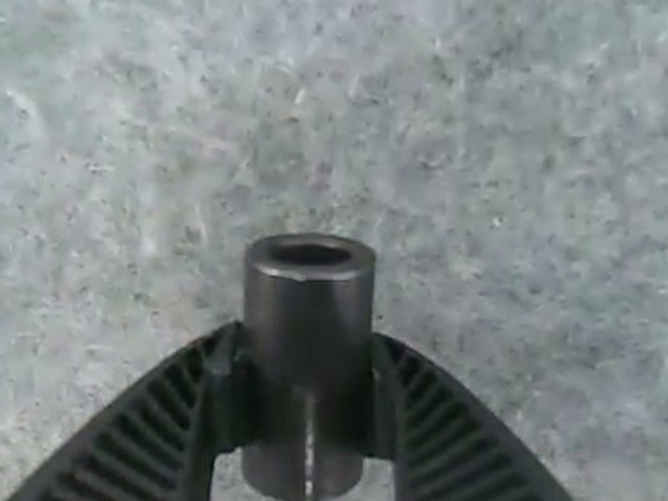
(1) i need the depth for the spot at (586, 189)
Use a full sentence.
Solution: The spot at (586, 189) lies at roughly 14.0 centimetres from the camera.
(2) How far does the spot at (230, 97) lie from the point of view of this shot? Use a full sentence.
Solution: The picture puts the spot at (230, 97) at a depth of 14.5 centimetres.
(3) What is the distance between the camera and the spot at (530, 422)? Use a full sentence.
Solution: The distance from the camera to the spot at (530, 422) is 14.1 centimetres.
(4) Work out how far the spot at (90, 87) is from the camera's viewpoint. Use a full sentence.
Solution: In this image, the depth of the spot at (90, 87) is roughly 14.7 centimetres.
